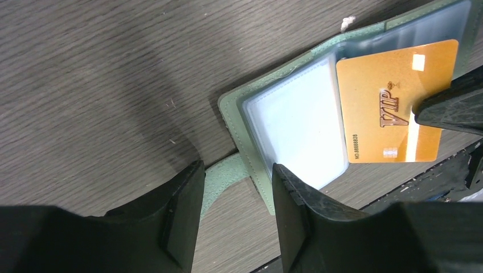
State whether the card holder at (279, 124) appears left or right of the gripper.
right

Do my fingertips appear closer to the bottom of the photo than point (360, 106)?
yes

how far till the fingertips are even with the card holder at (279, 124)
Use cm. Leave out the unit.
1.6

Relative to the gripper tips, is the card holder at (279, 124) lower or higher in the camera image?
higher

